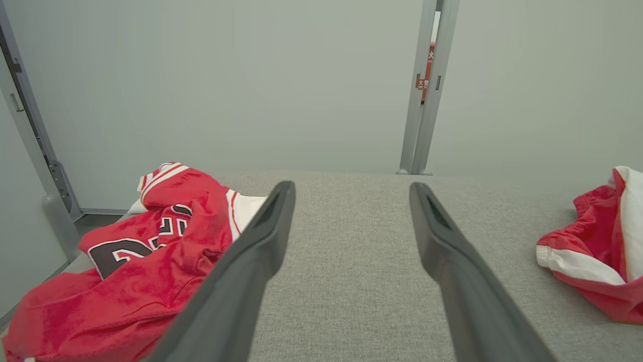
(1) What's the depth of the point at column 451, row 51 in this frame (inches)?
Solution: 25.8 inches from the camera.
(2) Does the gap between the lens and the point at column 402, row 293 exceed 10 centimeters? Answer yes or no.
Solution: Yes
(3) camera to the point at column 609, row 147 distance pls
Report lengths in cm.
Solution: I'd estimate 73.5 centimeters.
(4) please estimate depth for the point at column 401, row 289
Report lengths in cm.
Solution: Estimated at 26.4 centimeters.
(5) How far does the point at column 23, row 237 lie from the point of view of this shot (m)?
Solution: That's 0.580 meters.
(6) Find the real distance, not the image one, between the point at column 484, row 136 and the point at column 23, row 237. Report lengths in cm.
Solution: It comes to 106.6 centimeters.
